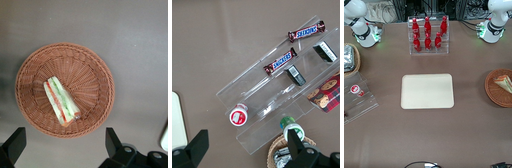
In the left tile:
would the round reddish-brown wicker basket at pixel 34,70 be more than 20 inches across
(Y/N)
N
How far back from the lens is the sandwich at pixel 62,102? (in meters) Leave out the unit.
0.366
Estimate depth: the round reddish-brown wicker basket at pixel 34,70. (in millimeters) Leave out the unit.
417
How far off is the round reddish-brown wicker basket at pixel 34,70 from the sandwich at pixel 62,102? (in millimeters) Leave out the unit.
139
